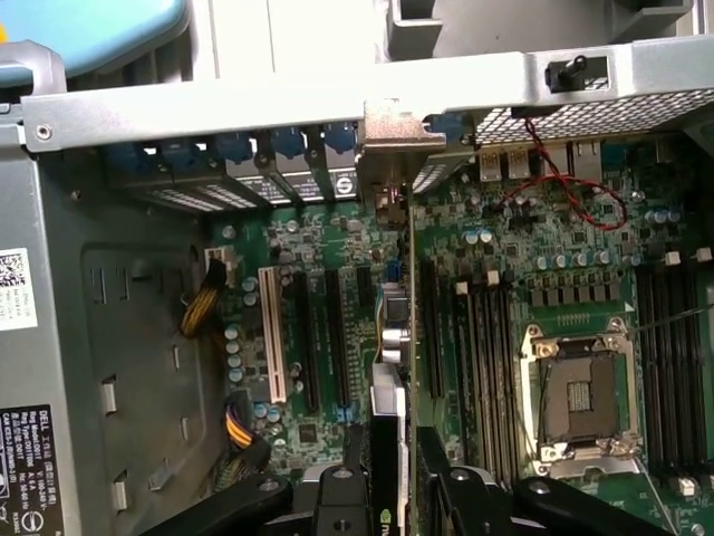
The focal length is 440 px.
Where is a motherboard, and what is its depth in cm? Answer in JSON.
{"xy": [501, 246], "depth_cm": 28.8}
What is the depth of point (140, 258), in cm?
20.1
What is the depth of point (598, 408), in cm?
29.0
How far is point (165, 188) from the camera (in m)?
0.185
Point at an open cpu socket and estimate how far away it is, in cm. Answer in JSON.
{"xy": [575, 390], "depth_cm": 29.0}
